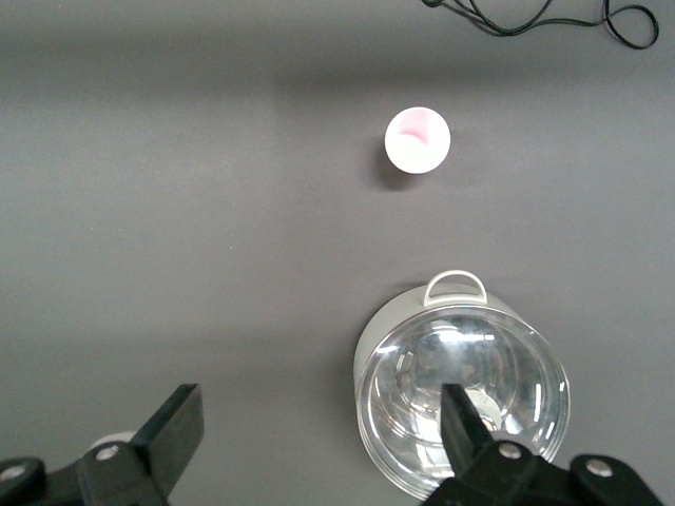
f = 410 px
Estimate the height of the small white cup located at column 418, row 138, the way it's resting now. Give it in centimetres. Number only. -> 6.8
